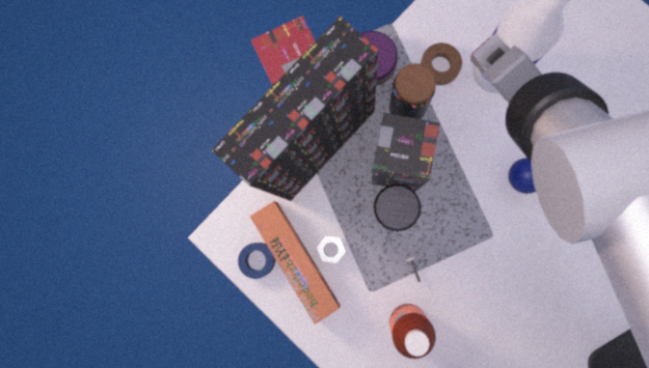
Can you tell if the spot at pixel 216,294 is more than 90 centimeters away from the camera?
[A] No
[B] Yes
B
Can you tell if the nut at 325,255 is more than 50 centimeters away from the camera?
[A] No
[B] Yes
B
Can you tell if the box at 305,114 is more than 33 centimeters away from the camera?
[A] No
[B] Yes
B
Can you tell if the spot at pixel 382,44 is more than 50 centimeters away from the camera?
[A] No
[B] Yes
B
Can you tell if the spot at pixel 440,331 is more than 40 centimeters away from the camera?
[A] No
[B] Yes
B
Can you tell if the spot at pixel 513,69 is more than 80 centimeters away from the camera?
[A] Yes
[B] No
B
